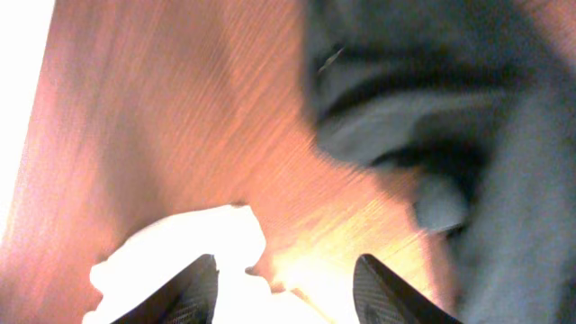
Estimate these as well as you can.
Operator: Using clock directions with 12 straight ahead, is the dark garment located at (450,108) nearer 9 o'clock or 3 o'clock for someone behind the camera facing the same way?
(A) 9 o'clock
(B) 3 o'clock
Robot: (B) 3 o'clock
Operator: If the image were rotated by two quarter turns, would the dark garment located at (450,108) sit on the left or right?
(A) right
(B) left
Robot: (B) left
